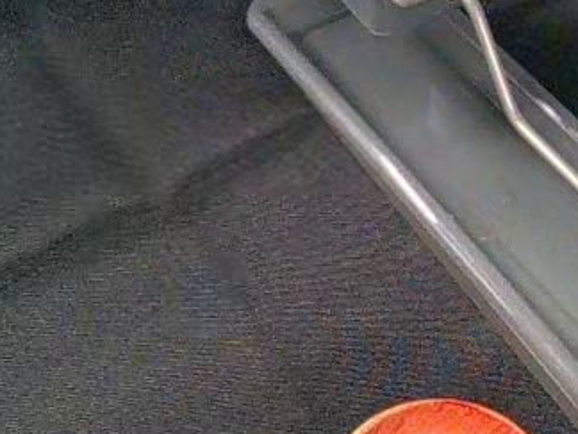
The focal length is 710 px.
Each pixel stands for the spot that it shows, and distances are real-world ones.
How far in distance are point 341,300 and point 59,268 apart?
90mm

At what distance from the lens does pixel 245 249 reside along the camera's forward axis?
23.0cm

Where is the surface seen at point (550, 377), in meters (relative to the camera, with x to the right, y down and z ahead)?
(0.074, 0.045, 0.188)

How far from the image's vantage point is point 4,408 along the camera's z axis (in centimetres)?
20.8

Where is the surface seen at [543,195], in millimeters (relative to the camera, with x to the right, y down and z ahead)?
(81, -7, 217)

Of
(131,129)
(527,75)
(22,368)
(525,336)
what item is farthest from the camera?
(131,129)

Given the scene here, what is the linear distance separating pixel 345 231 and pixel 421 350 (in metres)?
0.048

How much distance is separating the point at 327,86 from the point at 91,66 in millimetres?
94

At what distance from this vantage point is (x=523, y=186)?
0.722 ft

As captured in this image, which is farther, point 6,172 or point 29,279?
point 6,172

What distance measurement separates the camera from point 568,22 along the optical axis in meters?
0.276

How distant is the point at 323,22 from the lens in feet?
0.885

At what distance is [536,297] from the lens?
198 mm

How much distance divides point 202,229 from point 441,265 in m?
0.079

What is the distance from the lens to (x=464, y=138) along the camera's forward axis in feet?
0.765

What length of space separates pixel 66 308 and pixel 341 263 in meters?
0.085

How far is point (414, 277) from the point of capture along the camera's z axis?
0.218 m

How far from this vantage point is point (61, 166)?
0.836 ft

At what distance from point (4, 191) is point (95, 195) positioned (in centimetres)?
3.0

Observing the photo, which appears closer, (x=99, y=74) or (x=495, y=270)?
(x=495, y=270)

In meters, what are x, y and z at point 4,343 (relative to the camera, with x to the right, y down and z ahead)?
(-0.084, 0.038, 0.220)

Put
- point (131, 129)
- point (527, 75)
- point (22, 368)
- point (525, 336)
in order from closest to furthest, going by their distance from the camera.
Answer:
point (525, 336) → point (22, 368) → point (527, 75) → point (131, 129)
